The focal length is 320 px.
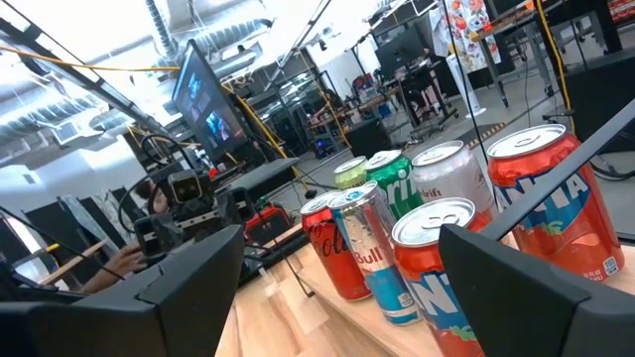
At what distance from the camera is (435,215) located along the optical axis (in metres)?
0.22

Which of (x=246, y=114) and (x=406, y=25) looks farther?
(x=406, y=25)

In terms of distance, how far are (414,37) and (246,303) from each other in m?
4.55

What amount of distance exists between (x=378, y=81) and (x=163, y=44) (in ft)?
9.66

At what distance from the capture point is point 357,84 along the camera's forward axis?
16.428 feet

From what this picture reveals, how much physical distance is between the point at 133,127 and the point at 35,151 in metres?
1.20

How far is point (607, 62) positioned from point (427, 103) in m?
3.00

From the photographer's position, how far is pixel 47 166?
4.29 m

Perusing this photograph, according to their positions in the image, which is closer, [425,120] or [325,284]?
[325,284]

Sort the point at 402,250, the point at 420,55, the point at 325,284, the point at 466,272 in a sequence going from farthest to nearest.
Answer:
the point at 420,55 → the point at 325,284 → the point at 402,250 → the point at 466,272

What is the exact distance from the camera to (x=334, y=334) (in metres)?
0.42

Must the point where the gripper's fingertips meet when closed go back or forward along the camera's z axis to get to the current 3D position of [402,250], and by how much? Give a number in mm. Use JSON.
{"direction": "forward", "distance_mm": 97}

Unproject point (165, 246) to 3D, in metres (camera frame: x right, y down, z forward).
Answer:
(-0.235, 0.103, 0.502)

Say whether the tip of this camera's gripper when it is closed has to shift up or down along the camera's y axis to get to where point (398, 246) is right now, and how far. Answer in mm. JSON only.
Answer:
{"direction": "down", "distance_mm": 25}

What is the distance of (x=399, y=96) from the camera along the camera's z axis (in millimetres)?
4770

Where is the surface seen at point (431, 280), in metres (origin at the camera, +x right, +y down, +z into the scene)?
(0.070, 0.060, 0.194)

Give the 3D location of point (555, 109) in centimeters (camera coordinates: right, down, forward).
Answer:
(212.0, -63.1, 283.2)

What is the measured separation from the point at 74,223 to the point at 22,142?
140.3 centimetres

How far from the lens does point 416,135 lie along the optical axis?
4494 mm

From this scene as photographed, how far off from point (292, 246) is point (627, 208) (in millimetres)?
1620

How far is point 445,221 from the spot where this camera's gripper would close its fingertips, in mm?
119

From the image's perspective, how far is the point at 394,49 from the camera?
455.3 cm

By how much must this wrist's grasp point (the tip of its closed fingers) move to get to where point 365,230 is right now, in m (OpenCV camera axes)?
(0.034, 0.026, 0.183)

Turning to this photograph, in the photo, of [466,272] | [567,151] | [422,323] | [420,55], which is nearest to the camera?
[466,272]

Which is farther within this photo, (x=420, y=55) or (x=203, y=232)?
(x=420, y=55)

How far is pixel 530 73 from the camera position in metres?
4.01

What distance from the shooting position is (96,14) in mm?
3412
